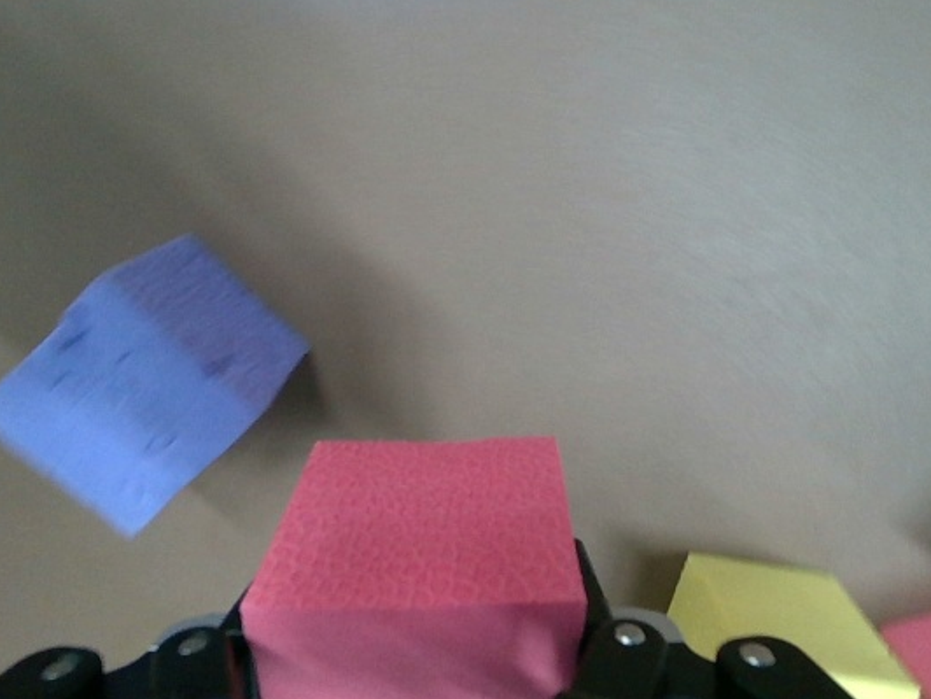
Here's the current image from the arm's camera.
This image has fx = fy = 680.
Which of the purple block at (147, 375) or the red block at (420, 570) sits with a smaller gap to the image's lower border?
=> the red block
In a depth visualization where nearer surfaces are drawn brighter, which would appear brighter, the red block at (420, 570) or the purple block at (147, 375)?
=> the red block
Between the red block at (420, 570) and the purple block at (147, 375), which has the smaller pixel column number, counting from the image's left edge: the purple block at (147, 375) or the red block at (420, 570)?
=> the purple block
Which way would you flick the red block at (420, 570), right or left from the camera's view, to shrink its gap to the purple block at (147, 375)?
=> left
